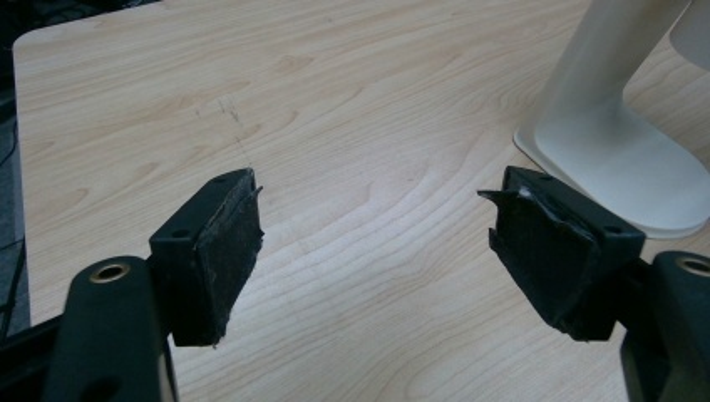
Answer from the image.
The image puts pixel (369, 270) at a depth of 22.9 cm.
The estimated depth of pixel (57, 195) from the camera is 25.7 cm.
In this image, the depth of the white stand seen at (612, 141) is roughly 28.1 cm.
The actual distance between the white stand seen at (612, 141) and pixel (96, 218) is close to 38.4 cm.
